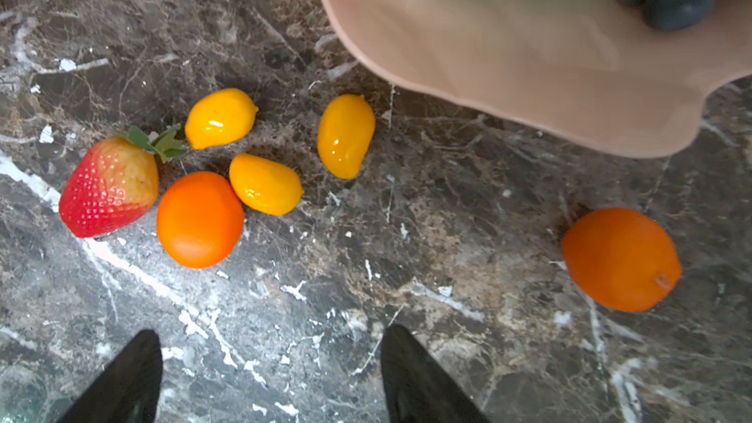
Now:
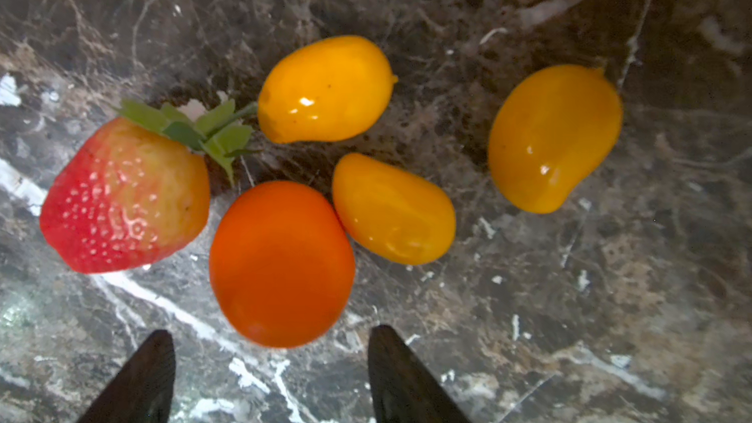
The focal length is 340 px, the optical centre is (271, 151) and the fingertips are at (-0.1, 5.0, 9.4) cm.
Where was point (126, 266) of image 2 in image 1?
[107, 224]
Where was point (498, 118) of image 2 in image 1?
[320, 127]
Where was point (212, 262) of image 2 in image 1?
[158, 219]
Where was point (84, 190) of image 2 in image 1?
[86, 172]
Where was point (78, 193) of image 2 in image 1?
[83, 175]
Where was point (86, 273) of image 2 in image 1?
[83, 244]
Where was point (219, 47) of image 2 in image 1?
[167, 101]
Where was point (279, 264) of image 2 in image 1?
[193, 210]
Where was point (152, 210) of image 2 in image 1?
[120, 180]
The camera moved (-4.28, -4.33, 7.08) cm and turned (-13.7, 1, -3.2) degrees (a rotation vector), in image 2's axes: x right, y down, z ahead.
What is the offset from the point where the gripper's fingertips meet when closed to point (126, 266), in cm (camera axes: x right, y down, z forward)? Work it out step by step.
Same point in image 1: (107, 224)
Lens distortion: small
Corrected for the turn = (107, 224) rotated by (13.7, -1, 3.2) degrees = (101, 133)
Parallax in y = 133 - 266 = -133 px
Pixels from centre = 133 - 151 = -18 px
Depth = (focal length · move down - pixels from centre · move ahead) / parallax = (340 · (-4.33) - (-18) · 7.08) / (-133) = (-1472.2 - (-127.44)) / (-133) = -1344.76 / (-133) = 10.1 cm
Right of the camera ≈ -4.3 cm
Down from the camera ≈ 3.2 cm
From the fingertips = (right, down, depth) - fingertips = (-4.3, 3.2, 10.1) - (-0.1, 5.0, 9.4) = (-4.2, -1.8, 0.7) cm
Between the fingers? maybe
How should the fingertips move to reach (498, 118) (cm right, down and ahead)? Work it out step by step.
Same point in image 1: (320, 127)
Lens distortion: small
Corrected for the turn = (320, 127) rotated by (13.7, -1, 3.2) degrees = (320, 45)
Parallax in x = 320 - 498 = -178 px
Pixels from centre = 320 - 271 = 49 px
Depth = (focal length · move right - pixels from centre · move ahead) / parallax = (340 · (-4.28) - 49 · 7.08) / (-178) = (-1455.2 - 346.92) / (-178) = -1802.12 / (-178) = 10.1 cm
Right of the camera = (x - centre x) · depth / focal length = (498 - 271) · 10.1 / 340 = 6.7 cm
Down from the camera = (y - centre y) · depth / focal length = (118 - 151) · 10.1 / 340 = -1.0 cm
From the fingertips = (right, down, depth) - fingertips = (6.7, -1.0, 10.1) - (-0.1, 5.0, 9.4) = (6.8, -6.0, 0.7) cm
Between the fingers? no
